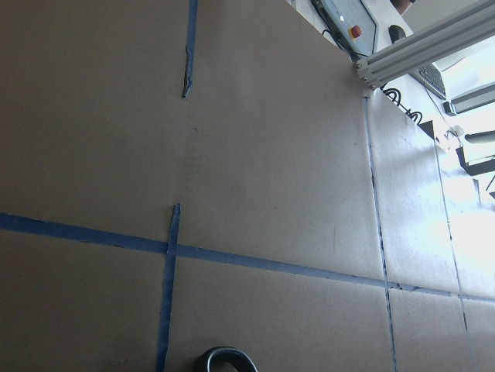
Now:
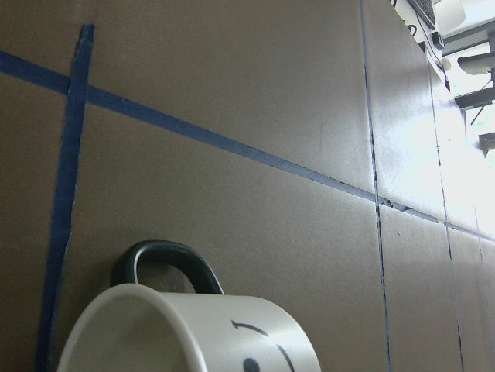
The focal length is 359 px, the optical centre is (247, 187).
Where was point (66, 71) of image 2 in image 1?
[166, 239]
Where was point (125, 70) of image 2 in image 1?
[198, 228]
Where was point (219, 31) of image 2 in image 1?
[256, 180]
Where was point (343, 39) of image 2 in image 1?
[352, 153]
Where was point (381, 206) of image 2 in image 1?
[391, 290]
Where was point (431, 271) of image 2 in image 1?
[445, 344]
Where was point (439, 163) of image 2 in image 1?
[450, 238]
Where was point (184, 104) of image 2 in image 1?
[233, 241]
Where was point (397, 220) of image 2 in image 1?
[406, 300]
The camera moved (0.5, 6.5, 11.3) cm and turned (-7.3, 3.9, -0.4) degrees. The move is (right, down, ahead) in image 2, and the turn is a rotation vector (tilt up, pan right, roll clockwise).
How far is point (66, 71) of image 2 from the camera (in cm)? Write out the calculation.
Same point in image 1: (166, 239)
Lens distortion: small
Without the rotation = (166, 239) rotated by (7.3, -3.9, 0.4) degrees = (141, 193)
Parallax in y = 193 - 71 = 122 px
Pixels from centre = 193 - 187 = 6 px
Depth = (focal length × move down - pixels from centre × move ahead) / parallax = (359 × 6.5 - 6 × 11.3) / 122 = (2333.5 - 67.8) / 122 = 2265.7 / 122 = 18.6 cm
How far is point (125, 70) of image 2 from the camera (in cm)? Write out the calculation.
Same point in image 1: (198, 228)
Lens distortion: small
Without the rotation = (198, 228) rotated by (7.3, -3.9, 0.4) degrees = (173, 182)
Parallax in y = 182 - 70 = 112 px
Pixels from centre = 182 - 187 = -5 px
Depth = (focal length × move down - pixels from centre × move ahead) / parallax = (359 × 6.5 - (-5) × 11.3) / 112 = (2333.5 - (-56.5)) / 112 = 2390 / 112 = 21.3 cm
